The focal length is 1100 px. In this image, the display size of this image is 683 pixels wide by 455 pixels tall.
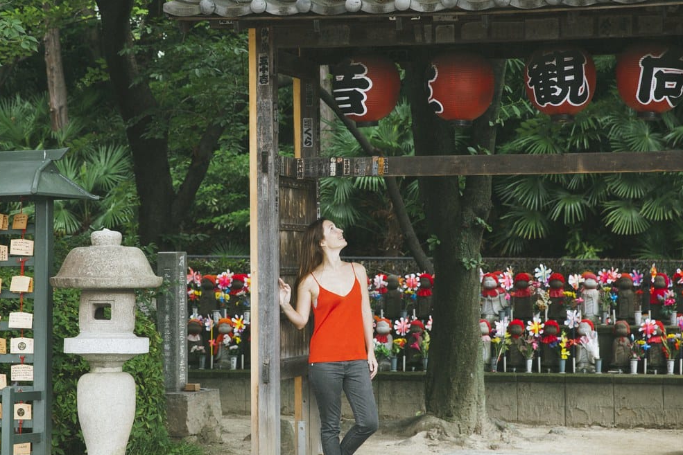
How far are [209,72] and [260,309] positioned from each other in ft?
17.2

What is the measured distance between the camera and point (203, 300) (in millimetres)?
13763

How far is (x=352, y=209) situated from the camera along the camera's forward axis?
19.3m

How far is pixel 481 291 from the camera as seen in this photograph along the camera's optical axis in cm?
1308

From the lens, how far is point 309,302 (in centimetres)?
820

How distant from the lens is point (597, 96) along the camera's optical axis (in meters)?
19.1

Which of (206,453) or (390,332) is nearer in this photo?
(206,453)

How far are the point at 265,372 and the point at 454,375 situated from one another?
4.04 m

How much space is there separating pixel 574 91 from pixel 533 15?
60cm

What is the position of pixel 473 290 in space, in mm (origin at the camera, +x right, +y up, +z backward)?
(1368, -652, -11442)

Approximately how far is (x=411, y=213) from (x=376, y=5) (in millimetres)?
12953

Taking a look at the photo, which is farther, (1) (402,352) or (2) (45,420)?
(1) (402,352)

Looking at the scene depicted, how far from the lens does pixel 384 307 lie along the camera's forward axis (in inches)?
526

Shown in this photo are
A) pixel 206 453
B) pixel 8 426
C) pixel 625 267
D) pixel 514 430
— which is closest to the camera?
pixel 8 426

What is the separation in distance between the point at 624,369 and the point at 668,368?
1.57 feet

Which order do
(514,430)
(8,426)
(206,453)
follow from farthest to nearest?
1. (514,430)
2. (206,453)
3. (8,426)

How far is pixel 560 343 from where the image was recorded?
12647 millimetres

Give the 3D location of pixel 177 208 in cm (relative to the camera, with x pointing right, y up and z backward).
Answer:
(-204, 23, -1354)

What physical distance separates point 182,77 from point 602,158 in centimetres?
674

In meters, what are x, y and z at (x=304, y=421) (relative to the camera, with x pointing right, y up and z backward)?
(-0.30, -1.55, -8.78)

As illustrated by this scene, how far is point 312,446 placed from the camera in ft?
29.3

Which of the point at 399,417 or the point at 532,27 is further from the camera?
the point at 399,417

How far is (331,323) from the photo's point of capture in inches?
312
